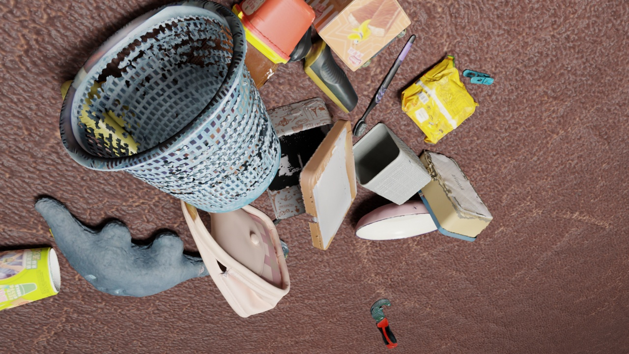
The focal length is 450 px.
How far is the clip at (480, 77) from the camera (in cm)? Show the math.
Edges: (462, 74), (493, 81)
True span parallel to the image plane ~ 5.2 cm
Span in the image = sqrt((493 - 462)**2 + (81 - 74)**2) = 32 px
Distance from the camera = focal length * true span / span in the image = 450 * 5.2 / 32 = 73.1 cm
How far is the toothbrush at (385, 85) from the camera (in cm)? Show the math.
Edges: (410, 36), (355, 136)
True span parallel to the image plane ~ 18.1 cm
Span in the image = sqrt((410 - 355)**2 + (136 - 36)**2) = 114 px
Distance from the camera = focal length * true span / span in the image = 450 * 18.1 / 114 = 71.4 cm
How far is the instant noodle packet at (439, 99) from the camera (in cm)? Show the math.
Edges: (403, 111), (457, 70)
True span parallel to the image plane ~ 11.2 cm
Span in the image = sqrt((457 - 403)**2 + (111 - 70)**2) = 68 px
Distance from the camera = focal length * true span / span in the image = 450 * 11.2 / 68 = 74.1 cm
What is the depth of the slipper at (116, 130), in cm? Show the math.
Edges: (62, 138), (161, 138)
True span parallel to the image plane ~ 13.8 cm
Span in the image = 161 - 62 = 99 px
Distance from the camera = focal length * true span / span in the image = 450 * 13.8 / 99 = 62.7 cm
